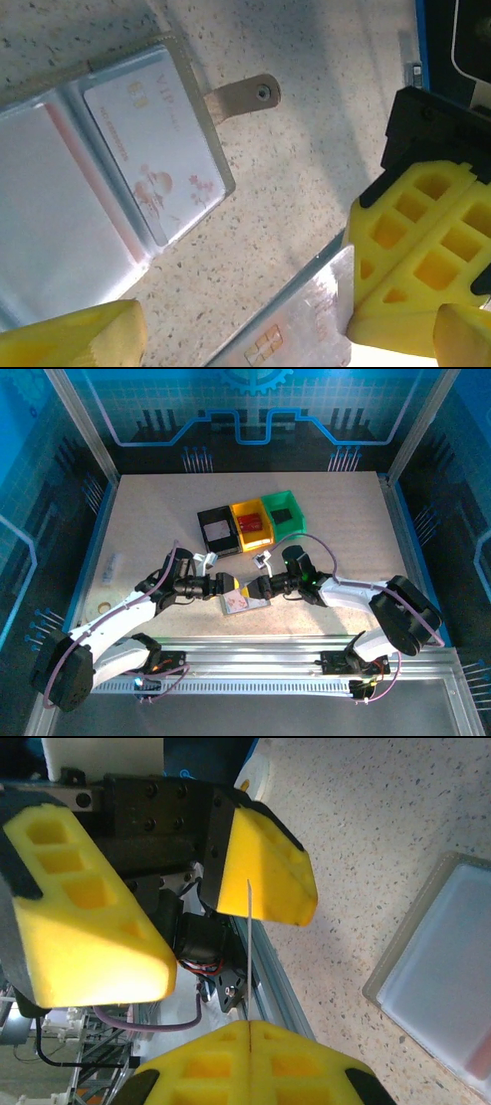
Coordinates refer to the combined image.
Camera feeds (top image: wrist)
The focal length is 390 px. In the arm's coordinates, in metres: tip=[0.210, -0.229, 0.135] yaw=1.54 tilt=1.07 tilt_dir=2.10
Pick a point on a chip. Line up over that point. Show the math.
Chip: pixel (264, 346)
Spot straight below the gripper: (287, 324)
Offset right in the picture ≈ -0.011 m
Offset up in the picture ≈ -0.001 m
Picture right, in the arm's axes = (cos(yaw), sin(yaw)) = (cos(1.54), sin(1.54)) = (0.031, 1.000)
Picture up, in the arm's axes = (-sin(yaw), cos(yaw)) = (-1.000, 0.031)
Move = offset right × picture right + offset up × picture up = -0.011 × (0.031, 1.000) + (-0.001) × (-1.000, 0.031) = (0.001, -0.011) m
Target = tip + move = (0.210, -0.229) + (0.001, -0.011) = (0.211, -0.240) m
Distance to move = √(0.001² + (-0.011)²) = 0.011 m
Lined up to begin with (within 0.02 m)? 0.011 < 0.02, so yes
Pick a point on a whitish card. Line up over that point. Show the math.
Whitish card: pixel (153, 157)
Spot straight below the gripper: (287, 324)
Offset right in the picture ≈ 0.049 m (as if seen from straight overhead; perspective puts the point's pixel left of the landing spot)
Offset up in the picture ≈ 0.049 m
Picture right, in the arm's axes = (cos(yaw), sin(yaw)) = (cos(1.54), sin(1.54)) = (0.031, 1.000)
Picture up, in the arm's axes = (-sin(yaw), cos(yaw)) = (-1.000, 0.031)
Move = offset right × picture right + offset up × picture up = 0.049 × (0.031, 1.000) + 0.049 × (-1.000, 0.031) = (-0.047, 0.051) m
Target = tip + move = (0.210, -0.229) + (-0.047, 0.051) = (0.163, -0.178) m
Distance to move = √((-0.047)² + 0.051²) = 0.069 m
Lined up to begin with (within 0.02 m)? 0.069 ≥ 0.02, so no
